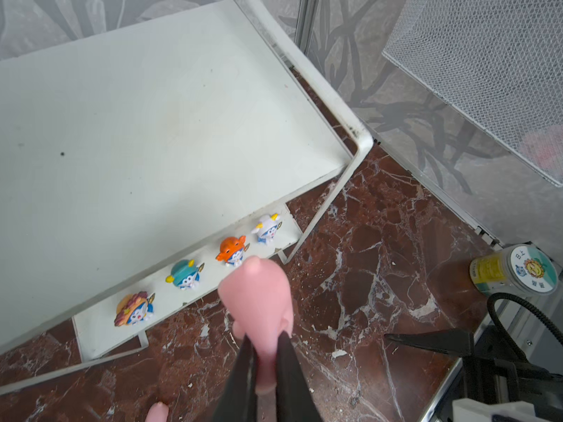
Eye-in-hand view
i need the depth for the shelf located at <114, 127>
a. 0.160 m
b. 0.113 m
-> a.
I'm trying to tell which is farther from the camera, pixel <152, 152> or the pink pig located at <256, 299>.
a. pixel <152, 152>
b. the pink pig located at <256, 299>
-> a.
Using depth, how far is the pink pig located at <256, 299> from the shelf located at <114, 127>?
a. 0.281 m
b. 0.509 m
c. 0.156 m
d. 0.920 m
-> c.
